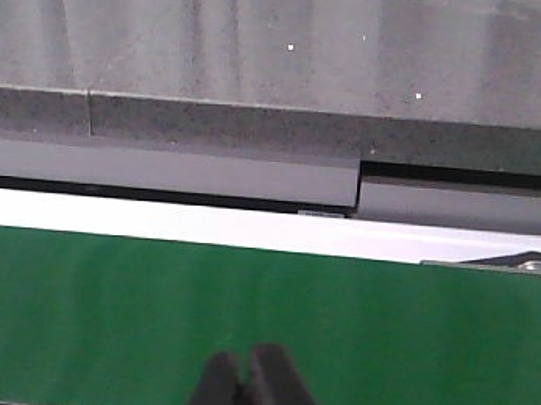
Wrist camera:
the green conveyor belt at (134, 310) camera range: 0.40 m
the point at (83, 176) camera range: 0.66 m
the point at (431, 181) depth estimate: 0.64 m
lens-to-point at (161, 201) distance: 0.66 m
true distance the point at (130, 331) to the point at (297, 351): 0.08 m
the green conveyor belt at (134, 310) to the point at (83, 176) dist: 0.29 m
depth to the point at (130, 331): 0.38 m
